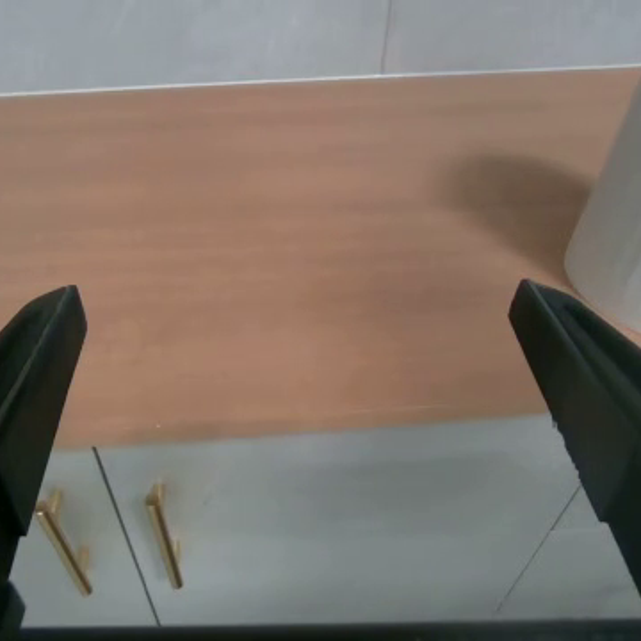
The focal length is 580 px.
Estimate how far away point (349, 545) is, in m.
0.530
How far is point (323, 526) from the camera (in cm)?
49.2
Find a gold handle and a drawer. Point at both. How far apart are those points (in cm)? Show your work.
Gold handle: pixel (75, 561), depth ≈ 47.6 cm
Drawer: pixel (380, 524), depth ≈ 50.0 cm
Offset across the image ≈ 25.6 cm
Depth offset = 50.0 - 47.6 = 2.4 cm
Total distance = √(offset across the image² + depth offset²) = √(25.6² + 2.4²) = 25.7 cm
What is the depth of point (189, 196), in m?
0.584
